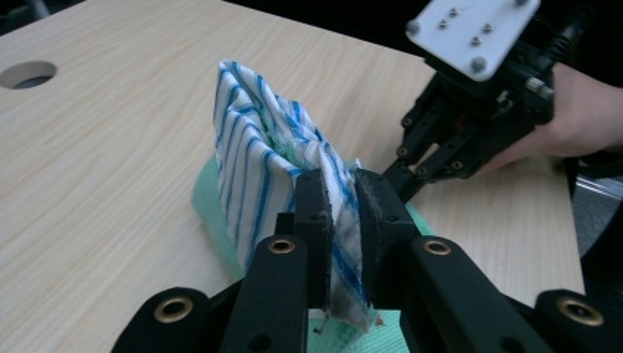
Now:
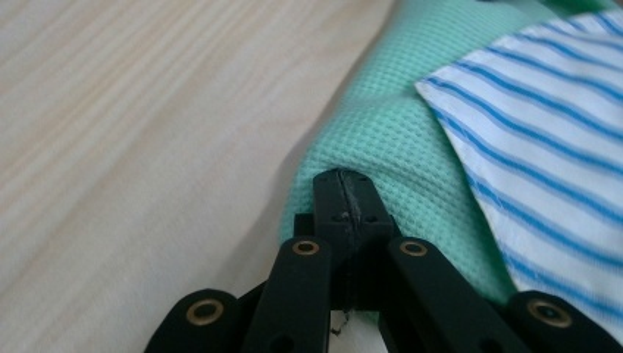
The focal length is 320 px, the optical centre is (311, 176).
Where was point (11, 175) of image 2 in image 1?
[50, 294]
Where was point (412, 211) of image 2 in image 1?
hidden
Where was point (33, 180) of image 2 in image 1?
[63, 295]
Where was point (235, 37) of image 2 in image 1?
[189, 199]
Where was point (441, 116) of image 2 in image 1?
hidden
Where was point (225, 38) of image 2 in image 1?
[182, 200]
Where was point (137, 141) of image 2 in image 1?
[127, 266]
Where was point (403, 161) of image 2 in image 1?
hidden
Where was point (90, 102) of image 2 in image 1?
[100, 245]
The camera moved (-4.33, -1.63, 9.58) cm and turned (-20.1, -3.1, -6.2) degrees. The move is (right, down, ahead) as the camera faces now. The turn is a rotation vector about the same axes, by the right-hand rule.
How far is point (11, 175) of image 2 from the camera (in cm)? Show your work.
Match in image 1: (50, 294)
Lens distortion: small
Corrected for the turn = (50, 294) rotated by (20.1, 3.1, 6.2) degrees = (85, 150)
Parallax in x = 85 - 11 = 74 px
Pixels from centre = 85 - 311 = -226 px
Depth = (focal length * move right - pixels from centre * move ahead) / parallax = (320 * (-4.33) - (-226) * 9.58) / 74 = (-1385.6 - (-2165.08)) / 74 = 779.48 / 74 = 10.5 cm
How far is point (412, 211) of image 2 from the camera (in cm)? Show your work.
Match in image 1: hidden, so can't triangulate
Depth ≈ 9.1 cm
